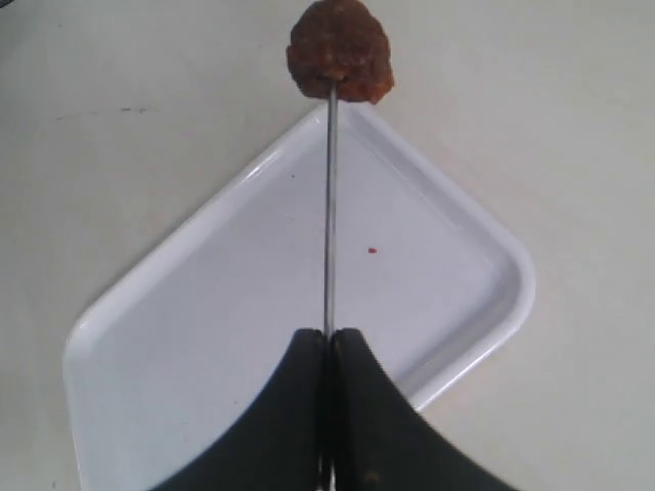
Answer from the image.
Ranking the point at (141,65) and the point at (540,318) by depth, the farther comes out as the point at (141,65).
The distance from the camera to the point at (208,107) is 0.424 m.
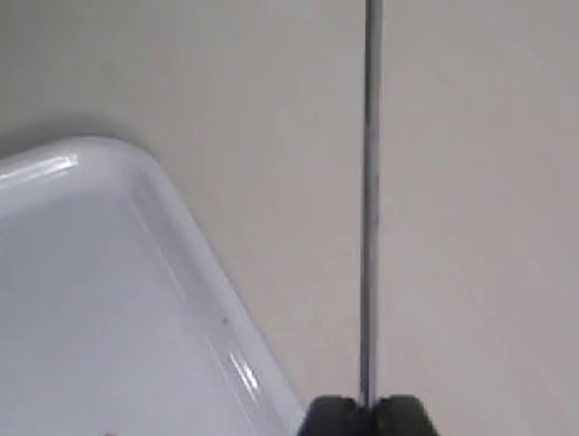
Ranking the point at (276,192) and the point at (242,378) by depth, the farther comes out as the point at (276,192).
The distance from the camera to the point at (82,296) is 0.291 m.
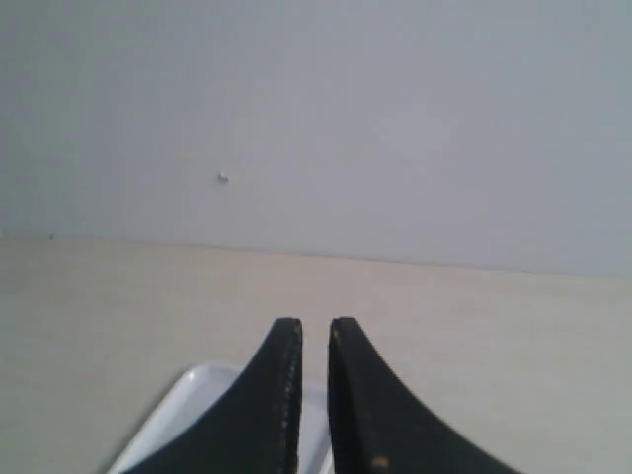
Ranking the point at (185,197) and the point at (584,360) by depth, the farther comes out as the point at (185,197).
The distance from the camera to the point at (117,61) is 0.668 m.
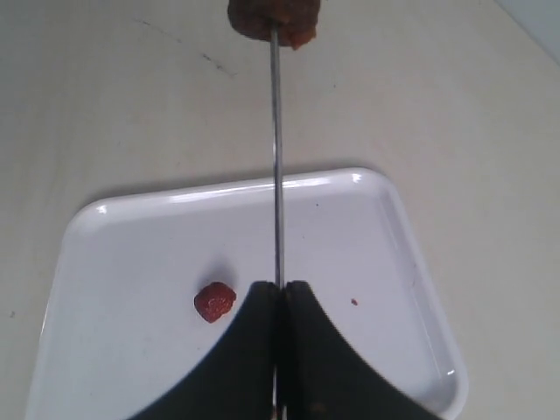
Ranking the point at (104,328) and the point at (80,192) by depth, the farther comes out as the point at (80,192).
The distance from the camera to the point at (457,261) is 0.318 m.
